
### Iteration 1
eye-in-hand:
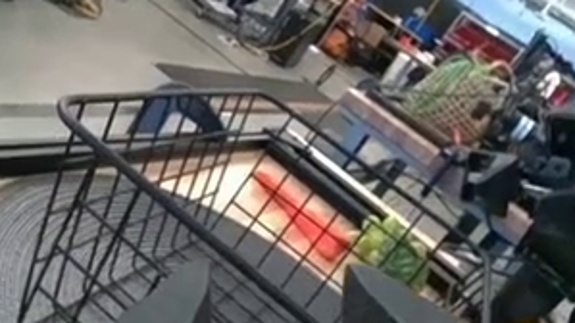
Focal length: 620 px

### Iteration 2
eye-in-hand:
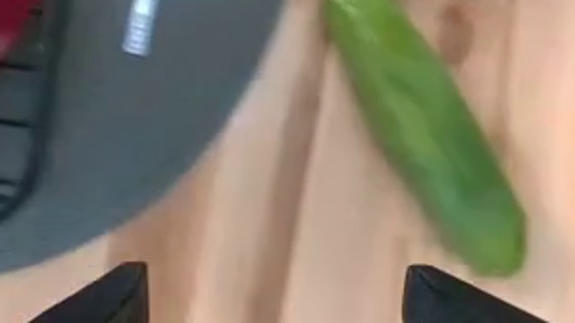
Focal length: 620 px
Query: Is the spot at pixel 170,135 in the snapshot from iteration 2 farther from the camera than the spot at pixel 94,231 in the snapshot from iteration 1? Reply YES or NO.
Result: NO
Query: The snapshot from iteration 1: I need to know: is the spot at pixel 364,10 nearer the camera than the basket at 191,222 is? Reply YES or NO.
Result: NO
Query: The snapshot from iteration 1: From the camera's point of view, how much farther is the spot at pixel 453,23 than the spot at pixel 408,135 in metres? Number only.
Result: 3.40
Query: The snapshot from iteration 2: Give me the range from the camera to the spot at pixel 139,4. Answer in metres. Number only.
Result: 0.31
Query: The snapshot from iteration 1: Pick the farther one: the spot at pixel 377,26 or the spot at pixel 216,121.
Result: spot at pixel 377,26
